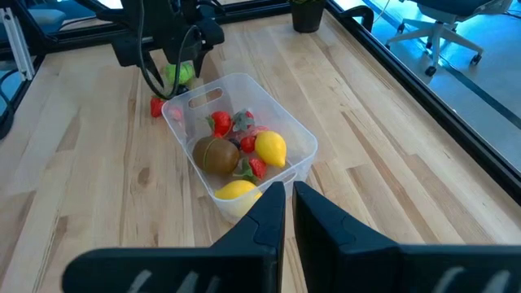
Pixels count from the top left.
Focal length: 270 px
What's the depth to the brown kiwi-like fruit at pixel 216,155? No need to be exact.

14 in.

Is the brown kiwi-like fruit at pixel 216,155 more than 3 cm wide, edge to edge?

Yes.

